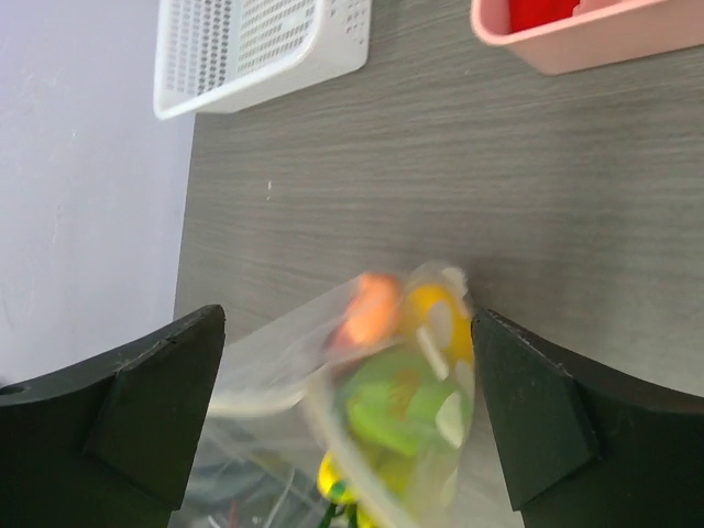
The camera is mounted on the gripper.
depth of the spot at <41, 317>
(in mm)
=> 669 millimetres
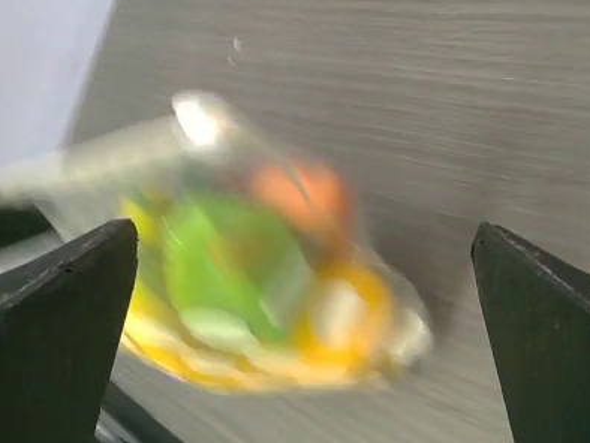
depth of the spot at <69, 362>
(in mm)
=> 114 millimetres
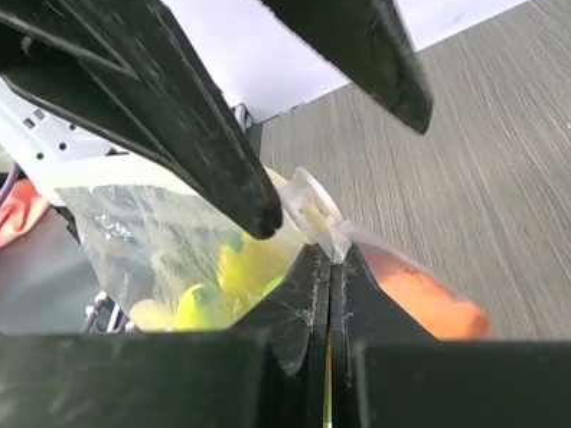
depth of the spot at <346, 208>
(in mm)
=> 534 millimetres
